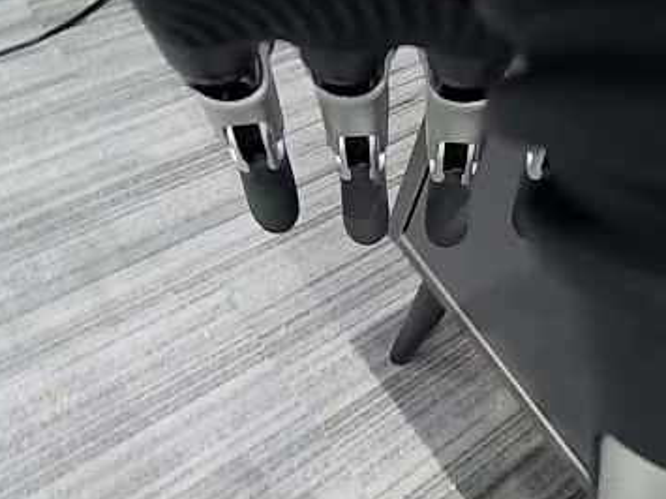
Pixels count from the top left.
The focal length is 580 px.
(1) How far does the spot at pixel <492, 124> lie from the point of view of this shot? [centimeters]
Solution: I'd say 6.8 centimeters.
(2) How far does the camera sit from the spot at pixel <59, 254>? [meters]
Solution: Maybe 0.713 meters.
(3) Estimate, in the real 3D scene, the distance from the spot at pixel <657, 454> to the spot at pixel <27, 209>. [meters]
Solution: Around 0.781 meters, point to point.
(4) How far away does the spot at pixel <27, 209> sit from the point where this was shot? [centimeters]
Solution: Roughly 74.3 centimeters from the viewpoint.
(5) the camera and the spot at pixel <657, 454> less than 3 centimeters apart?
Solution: no
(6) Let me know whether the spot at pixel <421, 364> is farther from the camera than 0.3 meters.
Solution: yes
